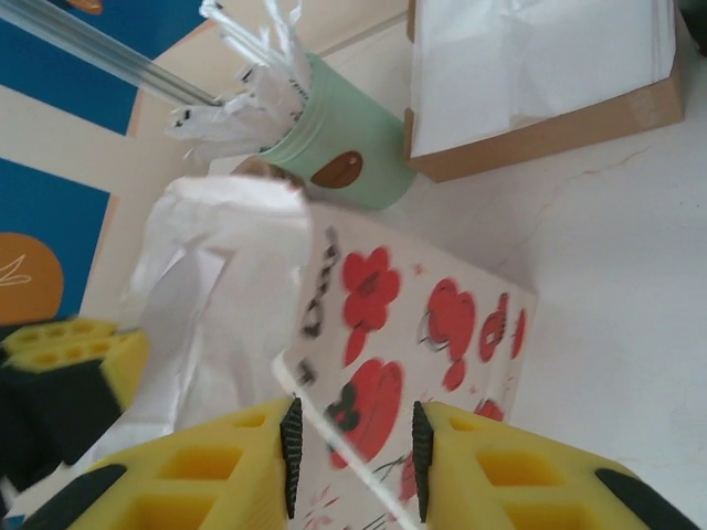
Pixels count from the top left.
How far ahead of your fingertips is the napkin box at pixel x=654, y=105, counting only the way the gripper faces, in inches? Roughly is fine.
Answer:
10 in more.
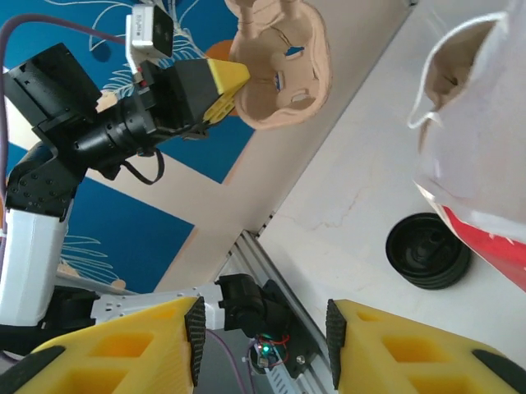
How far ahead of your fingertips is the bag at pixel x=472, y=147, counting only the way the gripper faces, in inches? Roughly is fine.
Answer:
6 in more.
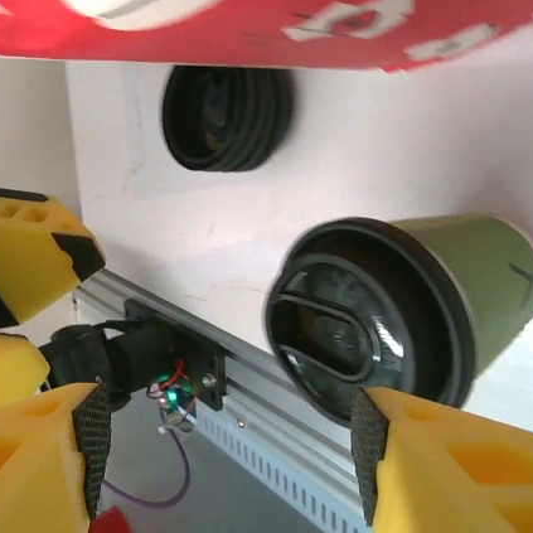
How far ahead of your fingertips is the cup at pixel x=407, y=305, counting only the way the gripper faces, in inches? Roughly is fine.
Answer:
3 in more.
